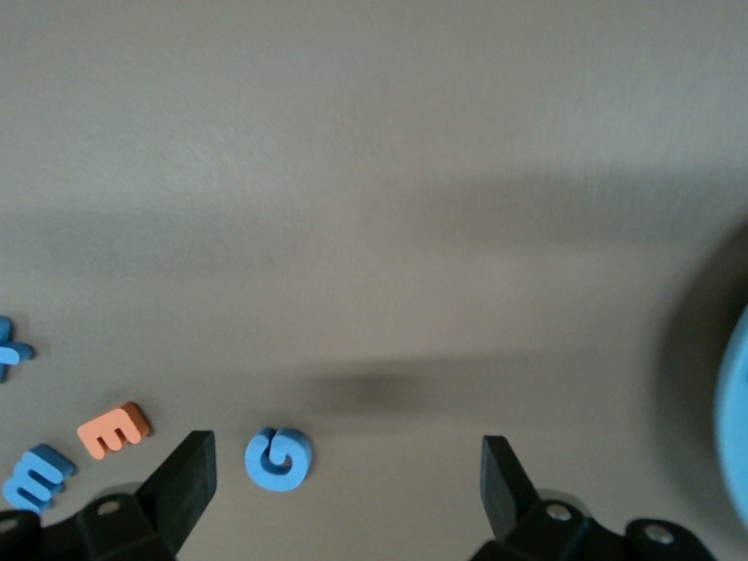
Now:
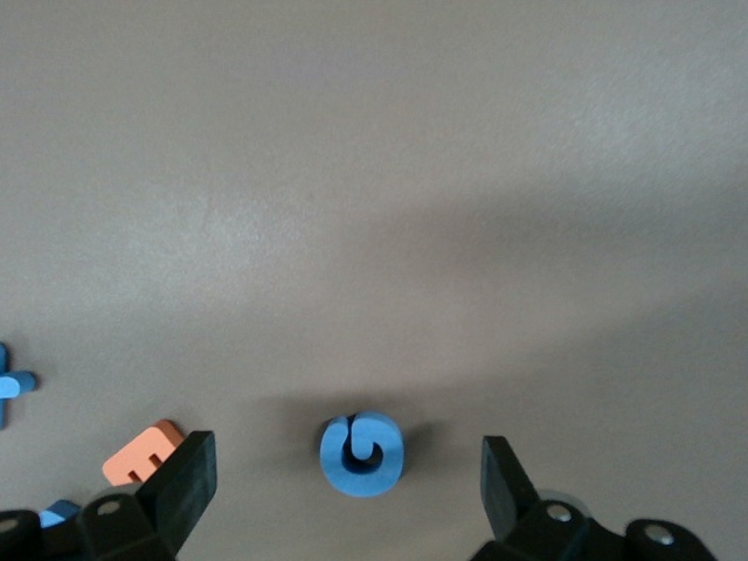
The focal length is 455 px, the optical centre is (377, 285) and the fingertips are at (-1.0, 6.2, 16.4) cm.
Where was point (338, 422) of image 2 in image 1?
[262, 434]
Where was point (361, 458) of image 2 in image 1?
[276, 463]
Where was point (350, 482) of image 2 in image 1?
[265, 478]
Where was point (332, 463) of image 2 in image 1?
[253, 462]
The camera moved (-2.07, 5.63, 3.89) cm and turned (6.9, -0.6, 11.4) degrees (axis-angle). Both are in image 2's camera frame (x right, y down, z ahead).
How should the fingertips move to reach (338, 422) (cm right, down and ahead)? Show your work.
Match in image 1: (262, 434)
Lens distortion: small
Corrected for the turn = (262, 434) rotated by (-6.9, 0.6, -11.4) degrees = (300, 518)
Disparity in y = 518 − 422 = 96 px
Pixels from centre = 518 − 285 = 233 px
Depth = (focal length × move down − pixels from centre × move ahead) / disparity = (455 × 5.63 − 233 × 3.89) / 96 = (2561.65 − 906.37) / 96 = 1655.28 / 96 = 17.2 cm
Right of the camera = (x − centre x) × depth / focal length = (338 − 377) × 17.2 / 455 = -1.5 cm
Down from the camera = (y − centre y) × depth / focal length = (422 − 285) × 17.2 / 455 = 5.2 cm
Offset = (right, down, depth) − fingertips = (-1.5, 5.2, 17.2) − (-1.0, 6.2, 16.4) = (-0.5, -1.0, 0.8) cm
Between the fingers? maybe
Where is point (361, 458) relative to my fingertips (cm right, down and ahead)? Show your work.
Match in image 1: (276, 463)
Lens distortion: small
Corrected for the turn = (276, 463) rotated by (-6.9, 0.6, -11.4) degrees = (320, 546)
Disparity in y = 546 − 458 = 88 px
Pixels from centre = 546 − 285 = 261 px
Depth = (focal length × move down − pixels from centre × move ahead) / disparity = (455 × 5.63 − 261 × 3.89) / 88 = (2561.65 − 1015.29) / 88 = 1546.36 / 88 = 17.6 cm
Right of the camera = (x − centre x) × depth / focal length = (361 − 377) × 17.6 / 455 = -0.6 cm
Down from the camera = (y − centre y) × depth / focal length = (458 − 285) × 17.6 / 455 = 6.7 cm
Offset = (right, down, depth) − fingertips = (-0.6, 6.7, 17.6) − (-1.0, 6.2, 16.4) = (0.4, 0.5, 1.2) cm
Between the fingers? maybe
